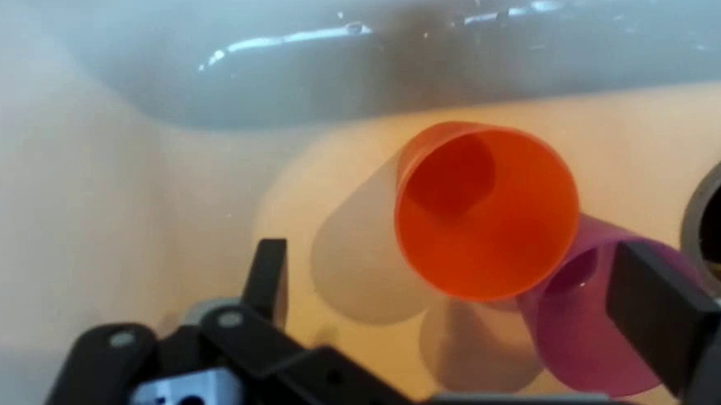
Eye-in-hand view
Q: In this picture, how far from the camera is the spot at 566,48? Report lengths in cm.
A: about 30 centimetres
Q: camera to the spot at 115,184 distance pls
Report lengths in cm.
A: about 27 centimetres
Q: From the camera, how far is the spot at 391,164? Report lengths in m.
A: about 0.32 metres
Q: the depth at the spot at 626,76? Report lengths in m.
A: about 0.31 metres
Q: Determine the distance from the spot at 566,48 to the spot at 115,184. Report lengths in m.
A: about 0.23 metres
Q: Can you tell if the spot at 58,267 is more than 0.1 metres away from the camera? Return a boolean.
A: true
